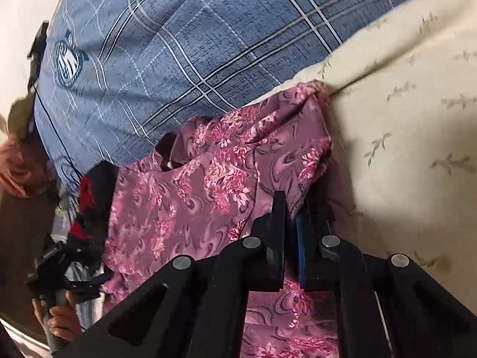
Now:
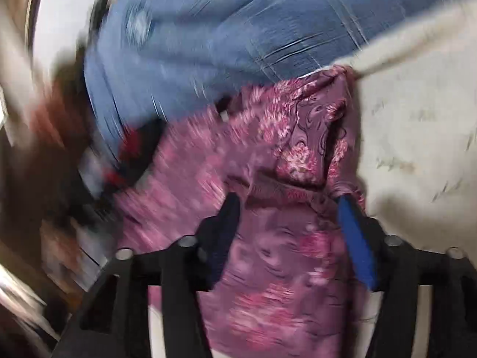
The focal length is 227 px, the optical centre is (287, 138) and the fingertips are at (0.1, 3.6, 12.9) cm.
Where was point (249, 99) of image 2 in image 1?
[193, 141]
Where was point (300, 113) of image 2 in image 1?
[261, 165]
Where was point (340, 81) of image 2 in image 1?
[312, 111]
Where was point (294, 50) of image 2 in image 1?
[242, 66]
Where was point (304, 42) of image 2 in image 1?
[254, 52]
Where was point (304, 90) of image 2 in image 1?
[260, 128]
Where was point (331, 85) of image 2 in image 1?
[298, 117]
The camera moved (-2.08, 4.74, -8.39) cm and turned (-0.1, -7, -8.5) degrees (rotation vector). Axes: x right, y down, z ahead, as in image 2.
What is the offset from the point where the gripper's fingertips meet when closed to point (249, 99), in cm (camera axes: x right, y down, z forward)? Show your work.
Same point in image 1: (193, 141)
Lens distortion: small
Without the rotation = (193, 141) rotated by (0.1, 7, 8.5) degrees = (225, 129)
Parallax in y = 129 - 99 = 30 px
Pixels from centre = 129 - 138 = -9 px
Depth = (focal length * move down - pixels from centre * move ahead) / parallax = (227 * 4.74 - (-9) * (-8.39)) / 30 = (1075.98 - 75.51) / 30 = 1000.47 / 30 = 33.3 cm
Right of the camera: about -5.6 cm
Down from the camera: about -5.9 cm
From the fingertips = (right, down, depth) - fingertips = (-5.6, -5.9, 33.3) - (0.1, 3.6, 12.9) = (-5.7, -9.5, 20.4) cm
Between the fingers? no
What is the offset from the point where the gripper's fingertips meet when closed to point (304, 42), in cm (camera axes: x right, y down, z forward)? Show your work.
Same point in image 1: (254, 52)
Lens distortion: too large to triangulate
Estimated depth: about 32.0 cm
Right of the camera: about 2.7 cm
Down from the camera: about -14.6 cm
From the fingertips = (right, down, depth) - fingertips = (2.7, -14.6, 32.0) - (0.1, 3.6, 12.9) = (2.6, -18.2, 19.1) cm
Between the fingers? no
